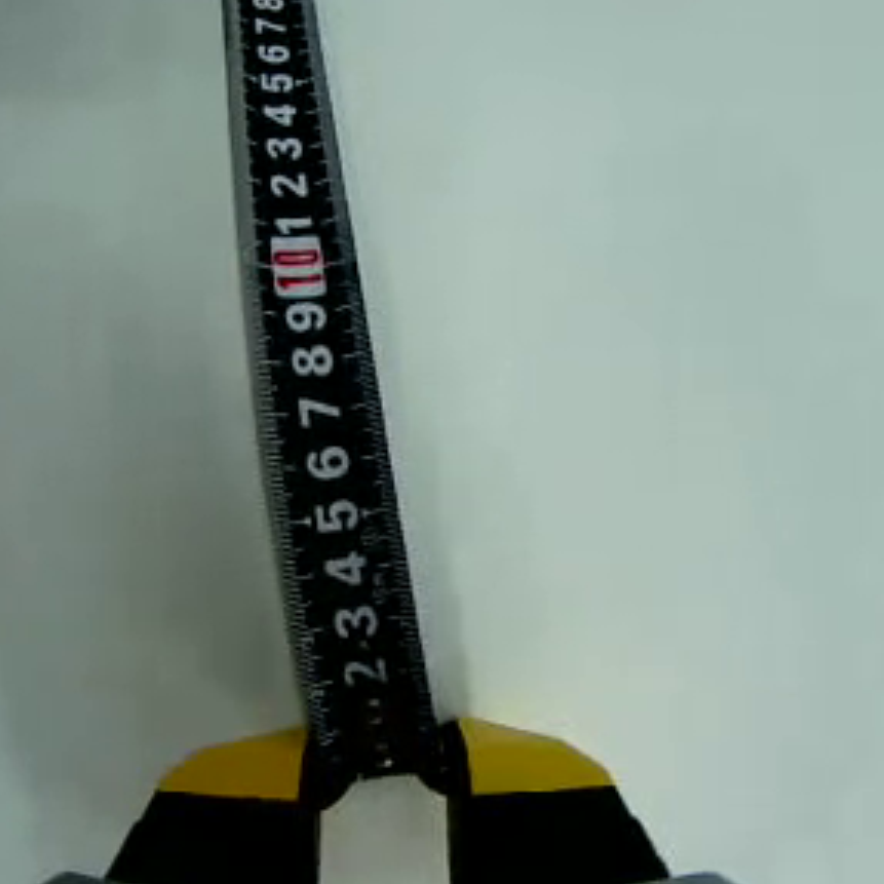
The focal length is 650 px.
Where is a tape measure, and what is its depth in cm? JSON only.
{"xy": [324, 435], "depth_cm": 12.0}
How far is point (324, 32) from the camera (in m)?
0.15
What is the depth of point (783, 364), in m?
0.13
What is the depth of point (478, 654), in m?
0.13
